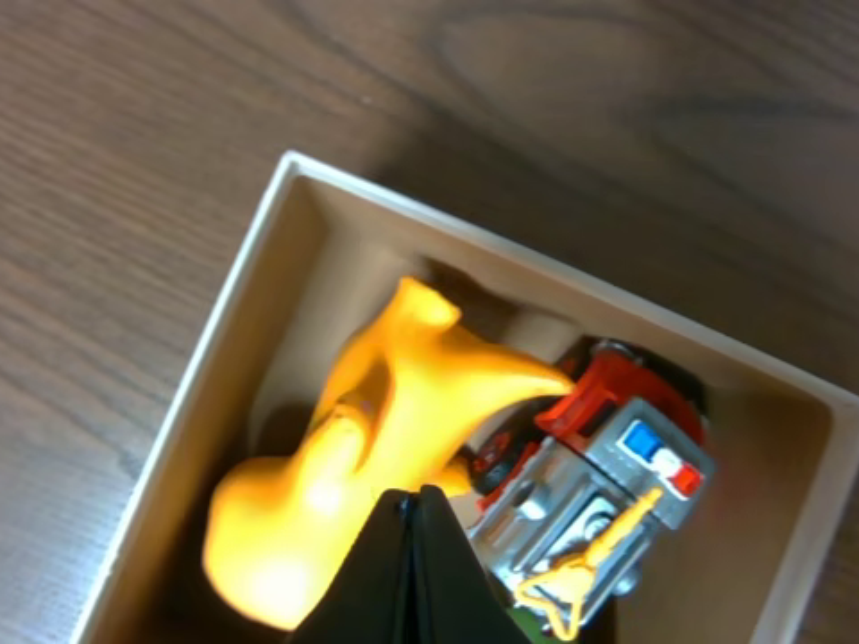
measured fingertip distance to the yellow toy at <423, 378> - 10 cm
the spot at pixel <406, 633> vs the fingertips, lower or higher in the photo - lower
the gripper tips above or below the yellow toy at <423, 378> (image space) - below
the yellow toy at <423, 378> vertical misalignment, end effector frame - 3 cm down
